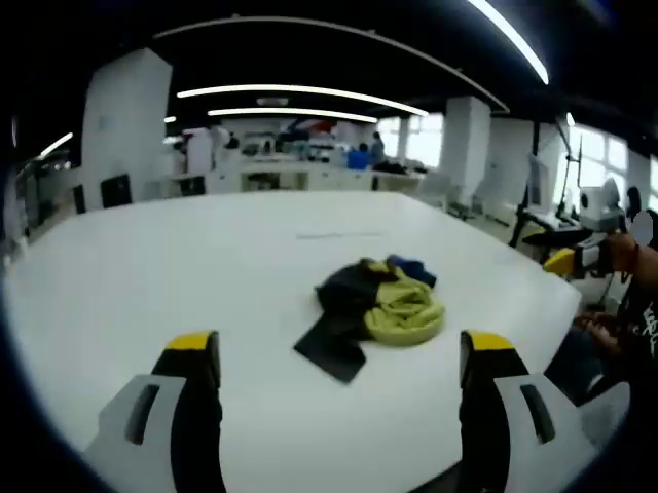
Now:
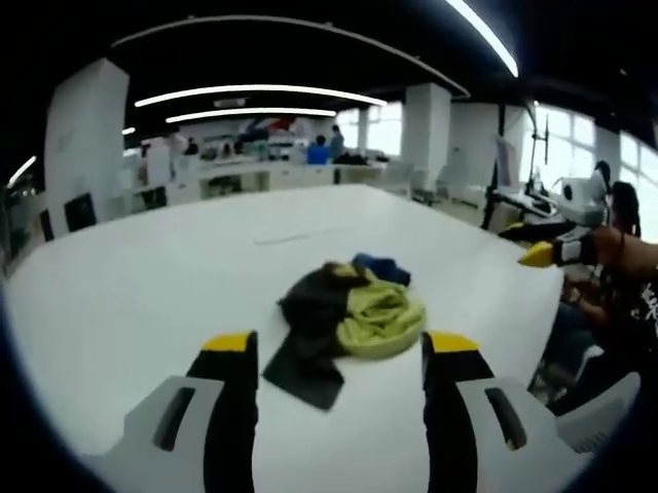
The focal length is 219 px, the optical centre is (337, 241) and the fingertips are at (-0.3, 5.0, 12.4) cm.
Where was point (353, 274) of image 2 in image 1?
[385, 270]
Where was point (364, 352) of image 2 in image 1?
[386, 339]
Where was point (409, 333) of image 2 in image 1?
[429, 327]
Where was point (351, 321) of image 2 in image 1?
[378, 311]
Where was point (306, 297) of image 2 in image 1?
[343, 284]
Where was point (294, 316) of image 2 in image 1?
[328, 302]
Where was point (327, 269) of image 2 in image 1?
[363, 264]
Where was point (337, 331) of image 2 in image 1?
[365, 317]
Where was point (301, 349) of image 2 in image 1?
[332, 329]
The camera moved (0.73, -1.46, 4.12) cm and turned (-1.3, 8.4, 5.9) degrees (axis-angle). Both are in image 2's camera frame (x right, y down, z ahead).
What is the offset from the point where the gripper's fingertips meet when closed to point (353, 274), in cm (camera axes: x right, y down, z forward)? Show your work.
In image 1: (385, 270)
Lens distortion: small
Without the rotation = (385, 270) rotated by (1.3, -8.4, -5.9) degrees = (355, 261)
Disparity in y = 261 − 274 = -13 px
Pixels from centre = 261 − 241 = 20 px
Depth = (focal length × move down − pixels from centre × move ahead) / disparity = (219 × (-1.46) − 20 × 4.12) / (-13) = (-319.74 − 82.4) / (-13) = -402.14 / (-13) = 30.9 cm
Right of the camera = (x − centre x) × depth / focal length = (353 − 337) × 30.9 / 219 = 2.3 cm
Down from the camera = (y − centre y) × depth / focal length = (274 − 241) × 30.9 / 219 = 4.7 cm
From the fingertips = (right, down, depth) − fingertips = (2.3, 4.7, 30.9) − (-0.3, 5.0, 12.4) = (2.6, -0.3, 18.5) cm
If I closed now, would that point be between the fingertips? no
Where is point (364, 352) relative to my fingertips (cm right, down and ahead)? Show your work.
In image 1: (386, 339)
Lens distortion: too large to triangulate
Estimated depth ≈ 23.6 cm
Right of the camera ≈ 3.2 cm
Down from the camera ≈ 13.2 cm
From the fingertips = (right, down, depth) − fingertips = (3.2, 13.2, 23.6) − (-0.3, 5.0, 12.4) = (3.5, 8.2, 11.2) cm
If I closed now, would that point be between the fingertips? no
